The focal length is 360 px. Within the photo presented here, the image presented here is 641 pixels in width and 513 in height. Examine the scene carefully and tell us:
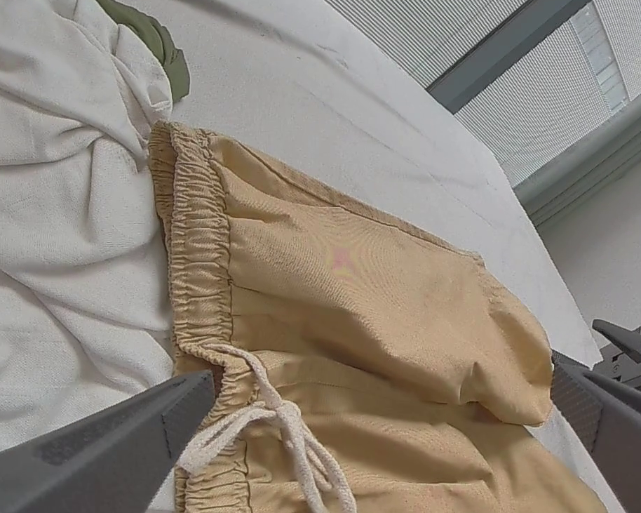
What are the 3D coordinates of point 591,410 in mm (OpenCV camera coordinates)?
(62, 39, 69)

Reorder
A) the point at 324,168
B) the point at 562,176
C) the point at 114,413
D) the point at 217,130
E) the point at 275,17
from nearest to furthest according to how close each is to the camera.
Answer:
the point at 114,413, the point at 217,130, the point at 324,168, the point at 275,17, the point at 562,176

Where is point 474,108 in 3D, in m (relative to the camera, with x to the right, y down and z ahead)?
(0.648, -0.619, 1.359)

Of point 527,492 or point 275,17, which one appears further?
point 275,17

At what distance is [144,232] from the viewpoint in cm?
17.5

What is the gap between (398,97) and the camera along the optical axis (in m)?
0.781

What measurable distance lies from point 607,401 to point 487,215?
2.500 ft

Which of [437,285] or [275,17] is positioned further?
[275,17]

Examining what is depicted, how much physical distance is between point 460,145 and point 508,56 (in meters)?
0.485

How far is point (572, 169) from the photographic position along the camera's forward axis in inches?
56.44

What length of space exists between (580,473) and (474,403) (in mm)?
291

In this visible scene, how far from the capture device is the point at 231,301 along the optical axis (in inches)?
7.33

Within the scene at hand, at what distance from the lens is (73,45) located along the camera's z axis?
15.8cm

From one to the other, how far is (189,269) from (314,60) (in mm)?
461

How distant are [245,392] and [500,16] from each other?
150.4cm

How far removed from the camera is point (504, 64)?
110.7 cm

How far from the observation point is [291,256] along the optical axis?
0.638 feet

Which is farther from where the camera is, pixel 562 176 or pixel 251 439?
pixel 562 176

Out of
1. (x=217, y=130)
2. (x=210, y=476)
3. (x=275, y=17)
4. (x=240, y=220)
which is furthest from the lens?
(x=275, y=17)

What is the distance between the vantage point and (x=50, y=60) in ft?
0.467

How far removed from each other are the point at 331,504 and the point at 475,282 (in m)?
0.383

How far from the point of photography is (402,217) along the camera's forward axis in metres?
0.442

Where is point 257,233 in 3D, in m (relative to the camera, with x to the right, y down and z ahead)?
(-0.033, -0.012, 0.193)
